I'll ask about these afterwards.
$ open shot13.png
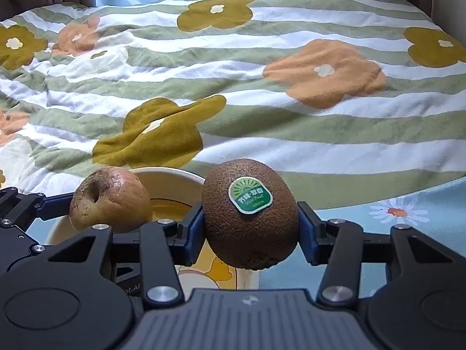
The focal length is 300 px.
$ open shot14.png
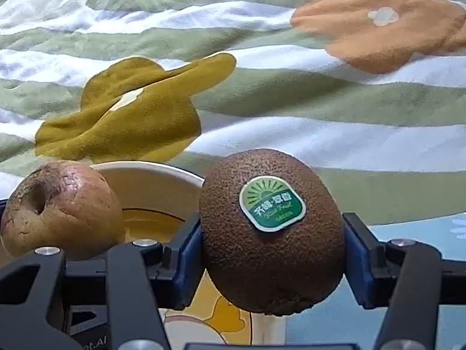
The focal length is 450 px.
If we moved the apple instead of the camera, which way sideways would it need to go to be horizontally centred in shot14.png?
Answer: right
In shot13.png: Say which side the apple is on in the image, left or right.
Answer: left
